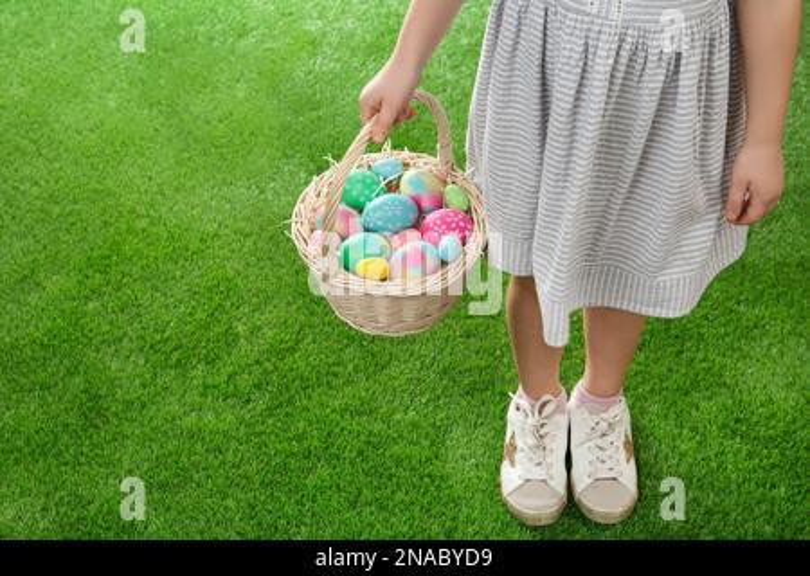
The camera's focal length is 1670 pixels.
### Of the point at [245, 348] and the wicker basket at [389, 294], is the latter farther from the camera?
No.

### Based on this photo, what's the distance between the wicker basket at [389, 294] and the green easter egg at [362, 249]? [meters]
0.091 meters.

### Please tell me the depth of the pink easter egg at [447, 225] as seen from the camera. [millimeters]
1839 millimeters.

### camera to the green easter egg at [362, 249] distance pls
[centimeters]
181.3 centimeters.

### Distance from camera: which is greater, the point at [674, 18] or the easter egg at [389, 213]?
The easter egg at [389, 213].

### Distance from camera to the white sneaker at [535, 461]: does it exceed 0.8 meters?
Yes.

